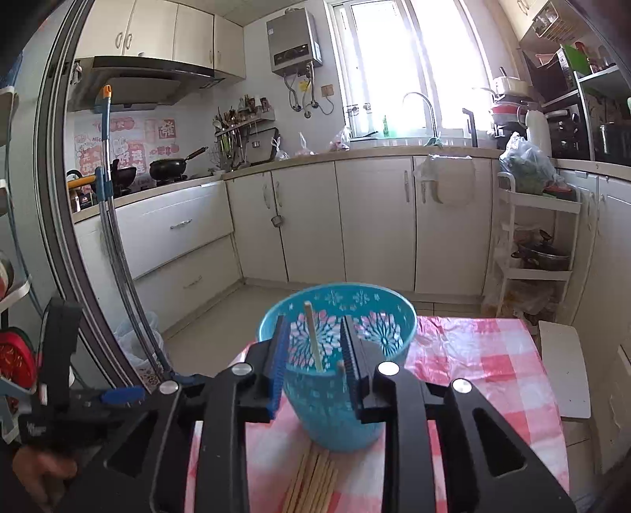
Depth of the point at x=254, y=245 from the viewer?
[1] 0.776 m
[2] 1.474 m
2
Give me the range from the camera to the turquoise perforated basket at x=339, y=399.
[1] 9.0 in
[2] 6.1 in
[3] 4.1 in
2
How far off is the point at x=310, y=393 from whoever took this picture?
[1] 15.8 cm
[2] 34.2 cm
1
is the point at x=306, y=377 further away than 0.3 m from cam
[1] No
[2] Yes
1
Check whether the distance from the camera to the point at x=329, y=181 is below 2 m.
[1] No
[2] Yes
2
